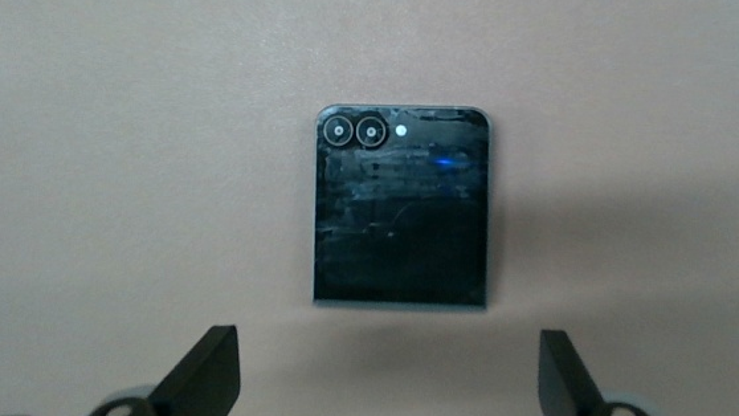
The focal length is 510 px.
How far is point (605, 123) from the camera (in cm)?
21.4
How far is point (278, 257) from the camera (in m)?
0.22
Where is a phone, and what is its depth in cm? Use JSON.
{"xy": [401, 172], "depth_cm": 20.5}
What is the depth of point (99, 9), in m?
0.23
